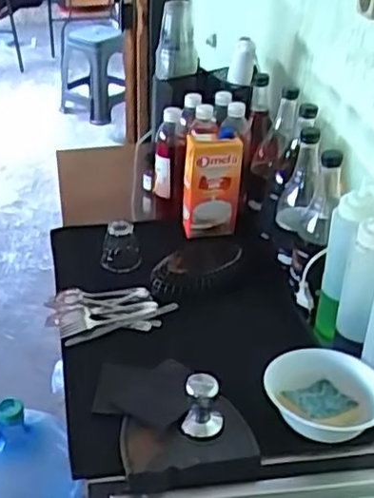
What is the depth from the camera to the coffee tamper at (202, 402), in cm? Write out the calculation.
Opposite edges: (207, 373), (200, 439)
Physical span across the view: about 8.9 cm
Apparent span = sqrt((207 - 200)^2 + (439 - 373)^2) = 66 px
Focal length: about 660 px
Distance = focal length * physical span / apparent span = 660 * 8.9 / 66 = 89.0 cm
